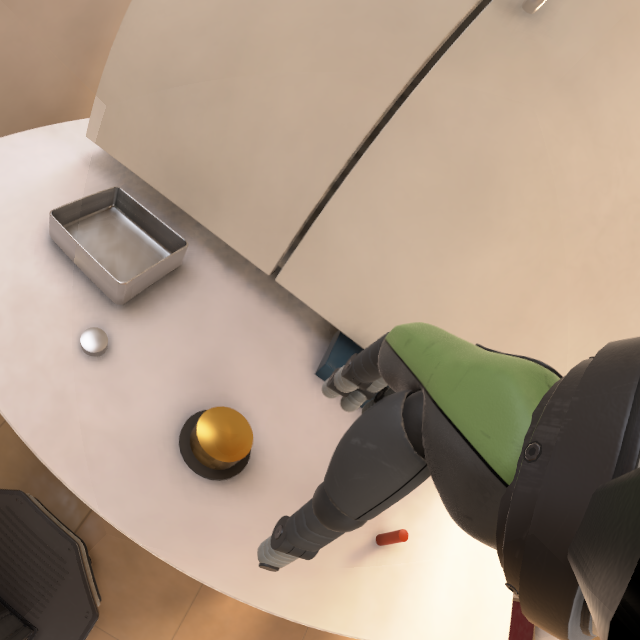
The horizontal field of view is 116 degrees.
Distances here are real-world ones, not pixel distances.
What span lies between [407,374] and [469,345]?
2.2cm

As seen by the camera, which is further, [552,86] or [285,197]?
[285,197]

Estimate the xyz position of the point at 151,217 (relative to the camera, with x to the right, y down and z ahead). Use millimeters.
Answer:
(-242, -147, 394)

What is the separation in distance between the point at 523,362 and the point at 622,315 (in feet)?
1.428

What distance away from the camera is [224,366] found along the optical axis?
1.191 ft

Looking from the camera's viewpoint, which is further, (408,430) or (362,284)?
(362,284)

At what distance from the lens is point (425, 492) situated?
1.319ft

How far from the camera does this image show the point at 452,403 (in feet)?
0.225

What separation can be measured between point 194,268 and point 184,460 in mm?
274

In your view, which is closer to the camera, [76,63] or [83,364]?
[83,364]

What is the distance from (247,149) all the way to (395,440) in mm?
389

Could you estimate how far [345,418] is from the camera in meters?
0.416

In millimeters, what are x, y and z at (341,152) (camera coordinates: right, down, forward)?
(25, -192, 327)

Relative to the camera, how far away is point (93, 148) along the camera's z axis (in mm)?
461

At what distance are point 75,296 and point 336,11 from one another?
17.42 inches

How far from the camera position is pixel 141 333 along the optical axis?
0.323 metres

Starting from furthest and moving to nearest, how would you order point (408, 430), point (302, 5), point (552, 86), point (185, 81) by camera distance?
1. point (185, 81)
2. point (302, 5)
3. point (552, 86)
4. point (408, 430)

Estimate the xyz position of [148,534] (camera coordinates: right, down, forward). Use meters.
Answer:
(-0.149, 0.186, 0.201)

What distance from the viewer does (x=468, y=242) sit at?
1.102 feet

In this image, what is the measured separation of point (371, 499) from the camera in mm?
85

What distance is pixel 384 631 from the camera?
229 mm

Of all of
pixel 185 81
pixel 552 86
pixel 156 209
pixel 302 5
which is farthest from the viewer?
pixel 156 209

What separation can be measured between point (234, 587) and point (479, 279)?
427 millimetres
